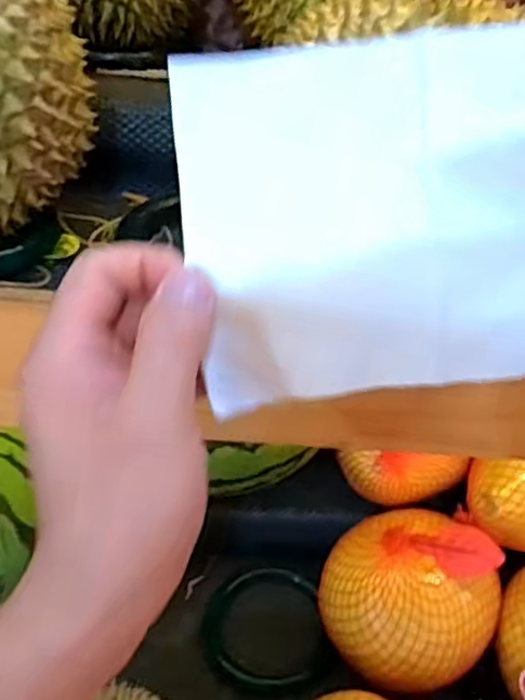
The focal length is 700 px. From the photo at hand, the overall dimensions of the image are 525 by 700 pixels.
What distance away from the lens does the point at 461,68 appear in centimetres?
22.3

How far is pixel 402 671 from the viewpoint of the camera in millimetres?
640

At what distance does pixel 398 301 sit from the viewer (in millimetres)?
250

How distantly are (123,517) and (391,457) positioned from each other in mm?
519

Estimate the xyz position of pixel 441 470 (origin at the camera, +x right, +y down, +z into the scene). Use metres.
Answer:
(0.191, 0.128, 0.732)

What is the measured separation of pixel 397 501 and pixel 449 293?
1.704 ft

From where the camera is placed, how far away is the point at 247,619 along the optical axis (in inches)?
30.52

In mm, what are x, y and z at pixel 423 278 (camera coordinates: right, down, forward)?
(58, -26, 245)

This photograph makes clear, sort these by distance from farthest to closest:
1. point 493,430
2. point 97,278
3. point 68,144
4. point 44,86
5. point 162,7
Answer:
1. point 162,7
2. point 493,430
3. point 68,144
4. point 44,86
5. point 97,278

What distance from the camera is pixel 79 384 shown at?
9.04 inches

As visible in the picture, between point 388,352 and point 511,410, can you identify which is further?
point 511,410

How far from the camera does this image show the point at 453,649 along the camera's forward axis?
646mm

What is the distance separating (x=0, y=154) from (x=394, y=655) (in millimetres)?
529

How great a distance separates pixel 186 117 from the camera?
24.3 centimetres

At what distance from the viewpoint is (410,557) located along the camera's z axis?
66.4cm

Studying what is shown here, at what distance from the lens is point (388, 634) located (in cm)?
63.6

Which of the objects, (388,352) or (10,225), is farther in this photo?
(10,225)

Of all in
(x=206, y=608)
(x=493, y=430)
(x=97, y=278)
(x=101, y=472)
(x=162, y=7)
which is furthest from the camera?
(x=206, y=608)

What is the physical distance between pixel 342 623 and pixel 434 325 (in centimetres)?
49.9

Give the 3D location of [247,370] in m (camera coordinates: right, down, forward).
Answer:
(-0.005, 0.008, 0.265)

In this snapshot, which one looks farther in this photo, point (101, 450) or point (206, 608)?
point (206, 608)

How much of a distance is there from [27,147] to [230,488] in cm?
39.7

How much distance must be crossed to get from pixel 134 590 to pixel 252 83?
174 millimetres
